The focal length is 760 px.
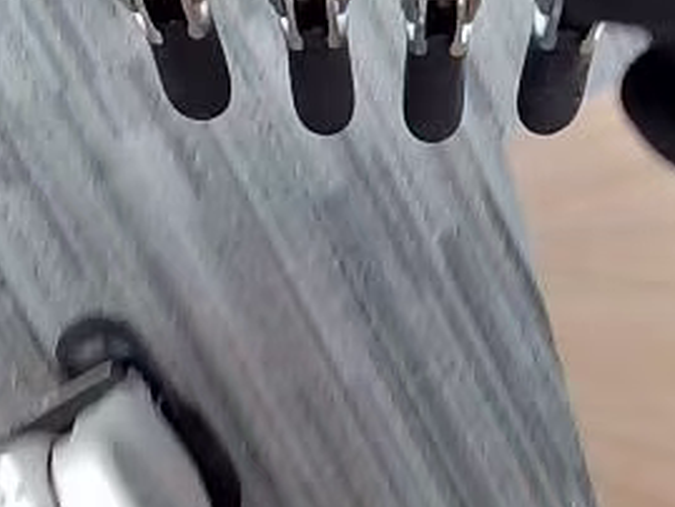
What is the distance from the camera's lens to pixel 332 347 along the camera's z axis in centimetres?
61.5

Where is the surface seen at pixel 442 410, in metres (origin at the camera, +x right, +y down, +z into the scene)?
(0.091, 0.133, 0.636)

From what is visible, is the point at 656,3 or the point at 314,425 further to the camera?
the point at 314,425

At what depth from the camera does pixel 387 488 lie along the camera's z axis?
62.1 centimetres

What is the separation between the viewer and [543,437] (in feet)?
2.156

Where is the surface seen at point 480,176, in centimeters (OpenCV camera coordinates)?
(12.7, -6.8, 65.6)

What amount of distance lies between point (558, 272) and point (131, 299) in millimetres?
318

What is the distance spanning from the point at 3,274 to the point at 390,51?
13.65 inches

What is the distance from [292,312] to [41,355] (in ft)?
0.599

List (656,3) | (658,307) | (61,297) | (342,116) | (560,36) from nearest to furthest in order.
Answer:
(656,3)
(560,36)
(342,116)
(658,307)
(61,297)

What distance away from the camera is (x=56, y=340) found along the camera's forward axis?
1.854 ft

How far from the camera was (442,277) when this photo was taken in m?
0.642

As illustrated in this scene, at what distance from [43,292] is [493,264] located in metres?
0.358

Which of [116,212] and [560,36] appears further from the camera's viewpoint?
[116,212]

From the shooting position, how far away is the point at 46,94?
0.574 metres

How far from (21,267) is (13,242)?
0.061 feet

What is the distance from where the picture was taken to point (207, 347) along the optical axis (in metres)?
0.592

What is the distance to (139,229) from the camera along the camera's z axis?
1.916 ft

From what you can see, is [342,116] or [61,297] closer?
[342,116]

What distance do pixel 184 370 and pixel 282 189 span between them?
15.9 cm

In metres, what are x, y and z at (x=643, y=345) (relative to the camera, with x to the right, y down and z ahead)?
(0.199, 0.059, 0.473)

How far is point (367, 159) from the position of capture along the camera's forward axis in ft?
2.074

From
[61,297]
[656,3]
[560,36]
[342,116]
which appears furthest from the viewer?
[61,297]
